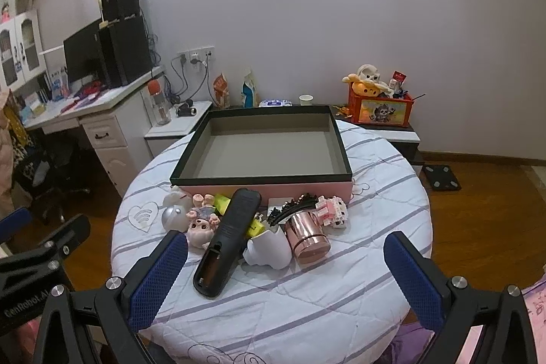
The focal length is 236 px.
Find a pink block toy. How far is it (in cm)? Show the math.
Position in the image: (333, 209)
Edges: (331, 197), (331, 226)
Apparent span = 226 - 197 = 29 px
Physical span ≈ 4.1 cm
Depth = focal length * physical span / apparent span = 236 * 4.1 / 29 = 33.4 cm
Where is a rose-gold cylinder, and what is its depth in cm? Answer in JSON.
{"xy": [308, 236], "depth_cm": 27.7}
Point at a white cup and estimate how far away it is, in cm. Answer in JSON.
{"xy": [268, 249], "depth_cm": 26.0}
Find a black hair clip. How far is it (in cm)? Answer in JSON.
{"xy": [293, 209], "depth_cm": 31.3}
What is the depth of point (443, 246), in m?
0.998
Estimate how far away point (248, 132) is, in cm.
53.7
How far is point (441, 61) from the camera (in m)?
1.104
